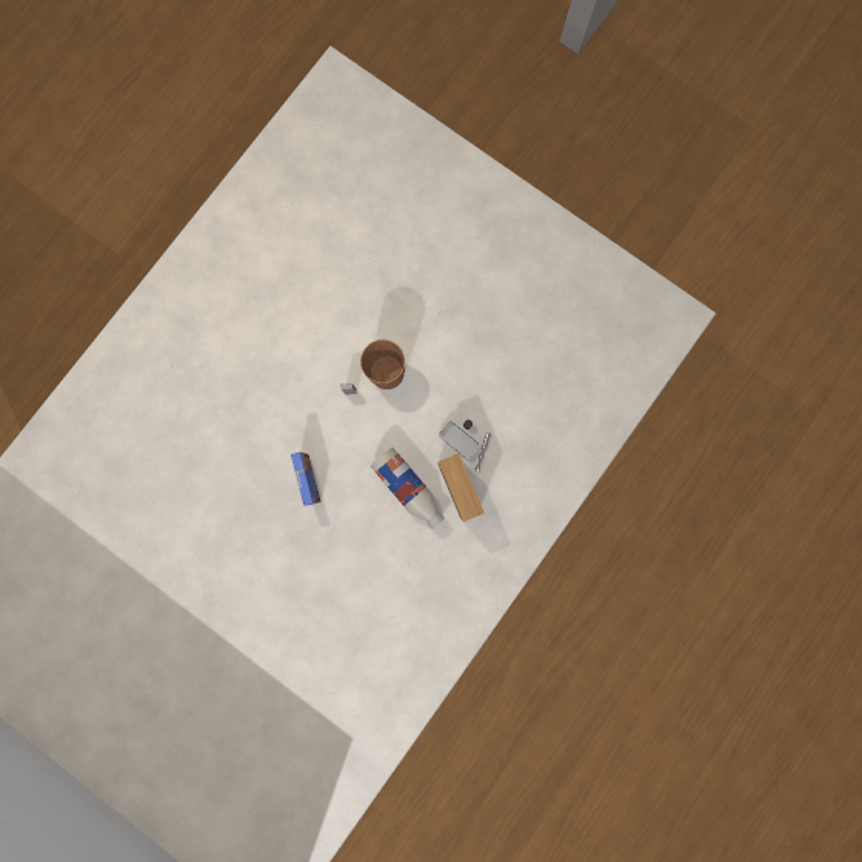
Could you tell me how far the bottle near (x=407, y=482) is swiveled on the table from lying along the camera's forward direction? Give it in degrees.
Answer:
40°
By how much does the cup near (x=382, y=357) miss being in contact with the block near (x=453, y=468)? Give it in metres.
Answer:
0.153 m
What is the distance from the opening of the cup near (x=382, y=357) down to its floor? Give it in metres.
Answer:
0.094 m
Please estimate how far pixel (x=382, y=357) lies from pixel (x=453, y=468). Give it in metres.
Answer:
0.258 m
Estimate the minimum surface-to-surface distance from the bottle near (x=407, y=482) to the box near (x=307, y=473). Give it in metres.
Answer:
0.104 m
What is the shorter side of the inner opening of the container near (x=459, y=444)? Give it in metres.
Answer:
0.033 m
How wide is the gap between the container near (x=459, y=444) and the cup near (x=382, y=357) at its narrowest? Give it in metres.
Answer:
0.110 m
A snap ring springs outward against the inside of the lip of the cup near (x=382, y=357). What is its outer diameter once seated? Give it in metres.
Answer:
0.071 m
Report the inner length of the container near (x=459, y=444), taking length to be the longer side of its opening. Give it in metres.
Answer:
0.069 m
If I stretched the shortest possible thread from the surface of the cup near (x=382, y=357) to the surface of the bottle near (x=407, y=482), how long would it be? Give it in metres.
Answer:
0.105 m
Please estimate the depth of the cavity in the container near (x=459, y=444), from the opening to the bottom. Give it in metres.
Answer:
0.015 m
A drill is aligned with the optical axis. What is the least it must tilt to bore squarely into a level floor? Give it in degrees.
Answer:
5°
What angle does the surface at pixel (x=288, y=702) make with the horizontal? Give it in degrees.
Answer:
0°
